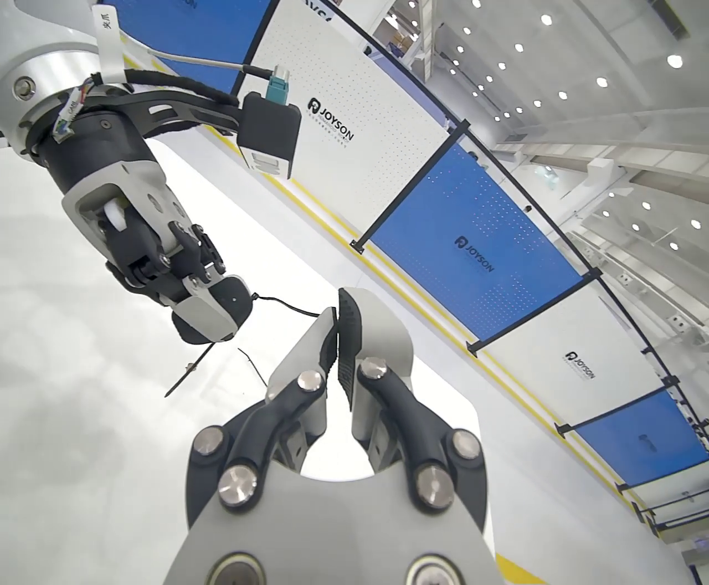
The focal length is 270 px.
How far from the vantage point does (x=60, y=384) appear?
23.6cm

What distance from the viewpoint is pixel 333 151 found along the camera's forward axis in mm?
1868

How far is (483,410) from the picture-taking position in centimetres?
201.3

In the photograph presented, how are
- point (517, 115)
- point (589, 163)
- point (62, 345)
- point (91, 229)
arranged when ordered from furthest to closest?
1. point (517, 115)
2. point (589, 163)
3. point (62, 345)
4. point (91, 229)

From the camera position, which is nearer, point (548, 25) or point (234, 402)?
point (234, 402)

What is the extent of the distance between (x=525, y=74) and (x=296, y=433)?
6507 millimetres

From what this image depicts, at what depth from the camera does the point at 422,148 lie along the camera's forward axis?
1699 millimetres

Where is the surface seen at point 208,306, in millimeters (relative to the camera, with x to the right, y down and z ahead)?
(-90, 12, 176)

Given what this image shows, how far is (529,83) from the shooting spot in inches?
174.76

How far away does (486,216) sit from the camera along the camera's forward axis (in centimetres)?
185.7

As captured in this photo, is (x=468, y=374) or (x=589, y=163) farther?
(x=589, y=163)

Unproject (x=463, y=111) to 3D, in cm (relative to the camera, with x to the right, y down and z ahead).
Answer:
(246.7, -367.0, 535.5)

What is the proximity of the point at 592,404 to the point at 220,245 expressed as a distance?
11.164 feet

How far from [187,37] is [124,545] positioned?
262.4 centimetres

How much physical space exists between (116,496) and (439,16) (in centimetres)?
688.1

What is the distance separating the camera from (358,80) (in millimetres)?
1610

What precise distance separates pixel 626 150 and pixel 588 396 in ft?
11.896

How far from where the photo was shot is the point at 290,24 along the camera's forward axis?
154.1cm

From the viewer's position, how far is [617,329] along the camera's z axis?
6.779 feet

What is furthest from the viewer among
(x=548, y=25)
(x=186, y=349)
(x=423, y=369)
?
(x=548, y=25)

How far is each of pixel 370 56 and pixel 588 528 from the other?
3.733 m

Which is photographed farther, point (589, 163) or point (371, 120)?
point (589, 163)

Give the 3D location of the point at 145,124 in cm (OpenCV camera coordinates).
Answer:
(-13.0, -10.7, 16.6)
